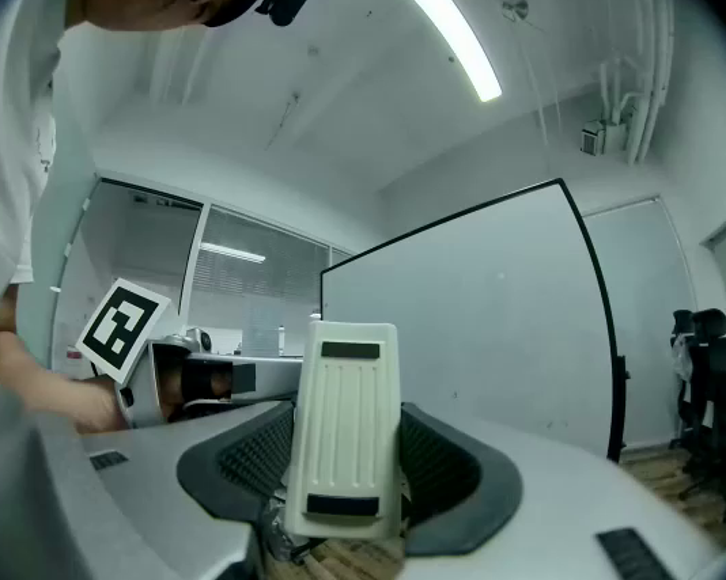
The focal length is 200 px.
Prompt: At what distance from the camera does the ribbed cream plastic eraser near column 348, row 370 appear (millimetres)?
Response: 100 millimetres, roughly.

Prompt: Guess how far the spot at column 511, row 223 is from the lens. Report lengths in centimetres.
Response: Its depth is about 61 centimetres.

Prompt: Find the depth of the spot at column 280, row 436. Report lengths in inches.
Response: Approximately 3 inches.

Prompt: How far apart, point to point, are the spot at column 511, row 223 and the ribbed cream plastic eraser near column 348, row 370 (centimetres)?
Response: 77 centimetres or so.

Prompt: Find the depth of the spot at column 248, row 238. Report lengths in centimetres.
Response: Close to 161 centimetres.

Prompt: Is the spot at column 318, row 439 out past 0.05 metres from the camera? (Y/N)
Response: Y

